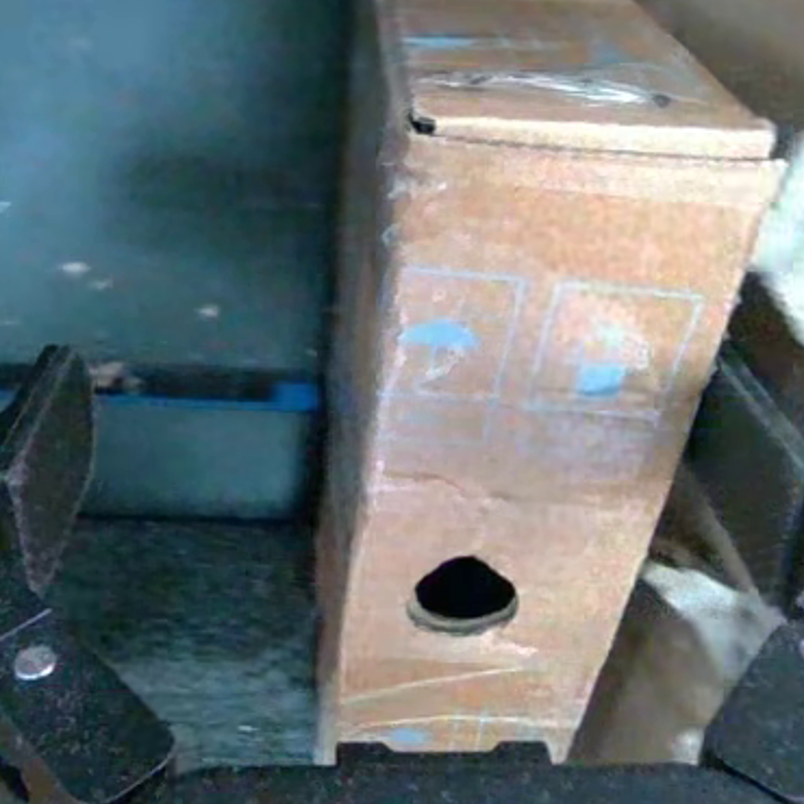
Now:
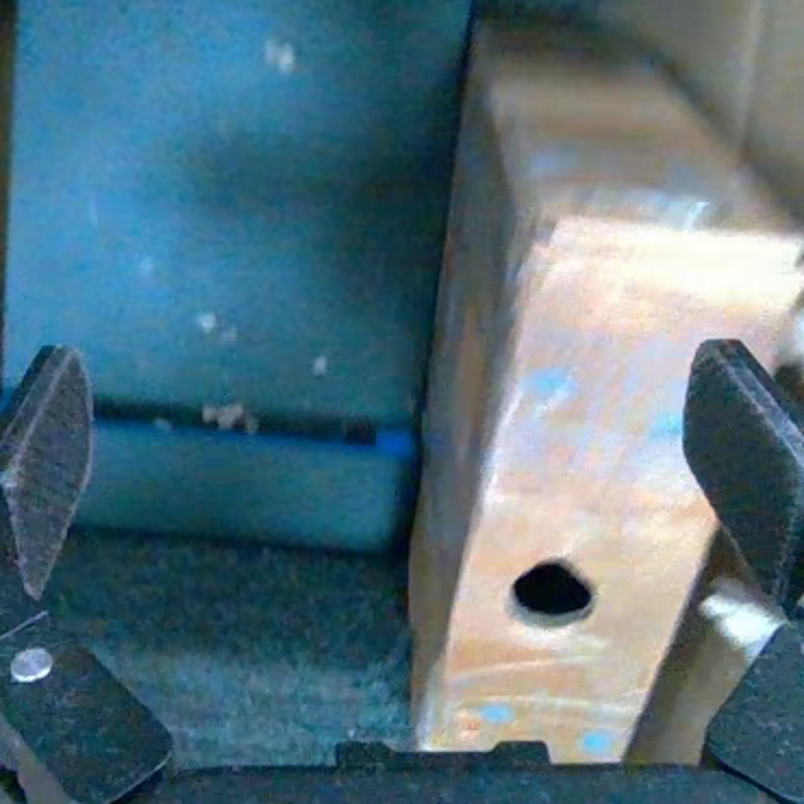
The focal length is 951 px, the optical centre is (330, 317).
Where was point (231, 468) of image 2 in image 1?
[111, 434]
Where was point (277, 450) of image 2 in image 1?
[163, 412]
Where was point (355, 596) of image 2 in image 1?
[251, 572]
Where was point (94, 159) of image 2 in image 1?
out of view
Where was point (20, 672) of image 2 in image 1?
on the gripper
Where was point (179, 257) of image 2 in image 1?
[38, 197]
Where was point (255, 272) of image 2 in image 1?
[127, 211]
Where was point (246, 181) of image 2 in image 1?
[110, 106]
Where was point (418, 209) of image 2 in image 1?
[309, 132]
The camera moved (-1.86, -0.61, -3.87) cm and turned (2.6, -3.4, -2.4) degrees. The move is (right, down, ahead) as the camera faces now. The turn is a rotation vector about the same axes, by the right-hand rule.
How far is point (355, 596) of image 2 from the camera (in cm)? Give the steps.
Same point in image 1: (251, 572)
Lens distortion: small
Without the rotation = (251, 572) rotated by (-2.6, 3.4, 2.4) degrees = (295, 615)
Disparity in x = 295 − 355 = -60 px
Pixels from centre = 295 − 330 = -35 px
Depth = (focal length × move right − pixels from centre × move ahead) ÷ disparity = (951 × (-1.86) − (-35) × (-3.87)) ÷ (-60) = (-1768.86 − 135.45) ÷ (-60) = -1904.31 ÷ (-60) = 31.7 cm
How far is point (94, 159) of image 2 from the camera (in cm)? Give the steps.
Same point in image 1: out of view, so can't triangulate
Depth by eye ≈ 34.0 cm
